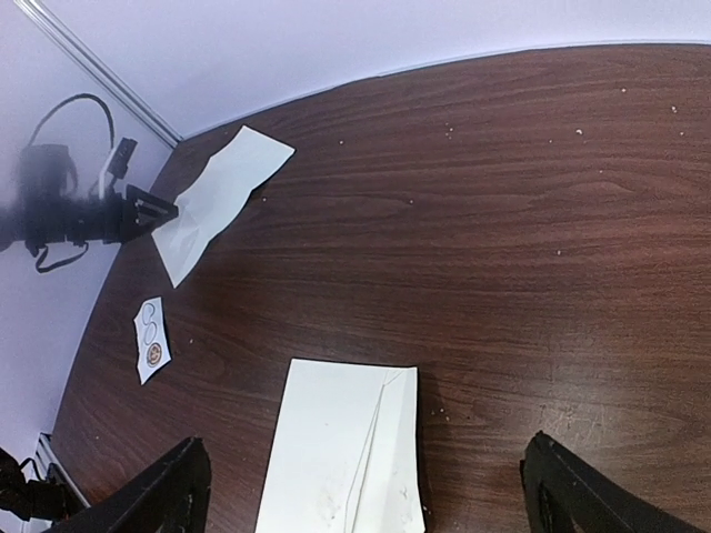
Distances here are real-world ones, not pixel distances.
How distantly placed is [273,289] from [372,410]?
6.83 inches

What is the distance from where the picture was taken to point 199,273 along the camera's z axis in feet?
1.529

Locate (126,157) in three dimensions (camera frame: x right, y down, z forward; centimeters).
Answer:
(-31.6, -14.4, 42.6)

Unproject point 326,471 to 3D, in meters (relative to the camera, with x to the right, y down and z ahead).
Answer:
(-0.027, 0.162, 0.264)

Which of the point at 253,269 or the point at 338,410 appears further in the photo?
the point at 253,269

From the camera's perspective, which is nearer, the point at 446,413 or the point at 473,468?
the point at 473,468

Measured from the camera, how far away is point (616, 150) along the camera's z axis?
280 mm

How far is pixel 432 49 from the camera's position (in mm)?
462

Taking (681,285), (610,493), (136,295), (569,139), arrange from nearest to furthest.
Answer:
(610,493) → (681,285) → (569,139) → (136,295)

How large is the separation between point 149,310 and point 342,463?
375 mm

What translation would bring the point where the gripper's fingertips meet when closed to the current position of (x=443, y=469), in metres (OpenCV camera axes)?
(0.056, 0.087, 0.138)

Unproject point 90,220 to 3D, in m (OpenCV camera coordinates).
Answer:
(-0.338, -0.055, 0.386)

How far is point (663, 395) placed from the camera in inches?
7.15

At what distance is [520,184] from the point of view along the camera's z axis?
312mm

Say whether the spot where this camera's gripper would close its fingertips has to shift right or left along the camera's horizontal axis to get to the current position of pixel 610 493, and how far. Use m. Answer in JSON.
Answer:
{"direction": "right", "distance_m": 0.050}

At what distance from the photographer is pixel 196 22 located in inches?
19.62

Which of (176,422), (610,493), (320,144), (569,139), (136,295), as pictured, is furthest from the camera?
(136,295)

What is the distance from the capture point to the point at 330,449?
10.74 inches

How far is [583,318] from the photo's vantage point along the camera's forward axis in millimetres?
235

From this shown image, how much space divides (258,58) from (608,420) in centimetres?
65.9

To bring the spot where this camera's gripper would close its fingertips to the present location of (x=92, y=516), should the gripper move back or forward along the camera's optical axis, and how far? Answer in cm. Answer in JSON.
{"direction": "back", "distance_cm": 4.3}

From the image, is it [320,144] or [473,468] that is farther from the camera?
[320,144]

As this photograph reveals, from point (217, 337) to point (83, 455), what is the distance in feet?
1.119

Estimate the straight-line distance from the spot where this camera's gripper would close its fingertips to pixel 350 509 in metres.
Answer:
0.196

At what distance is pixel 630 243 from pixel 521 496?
0.201 metres

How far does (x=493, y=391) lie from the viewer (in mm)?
242

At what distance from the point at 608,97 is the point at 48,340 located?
943 mm
